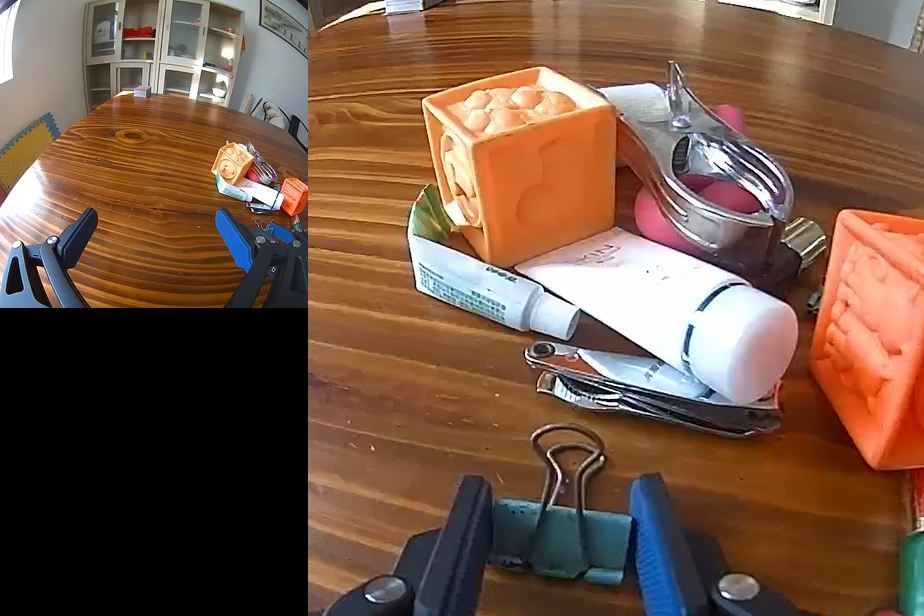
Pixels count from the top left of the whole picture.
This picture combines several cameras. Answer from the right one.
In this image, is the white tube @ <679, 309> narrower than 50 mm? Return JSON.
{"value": true}
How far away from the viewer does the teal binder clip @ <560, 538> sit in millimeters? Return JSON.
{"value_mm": 115}
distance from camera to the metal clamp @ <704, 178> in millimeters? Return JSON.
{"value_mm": 170}
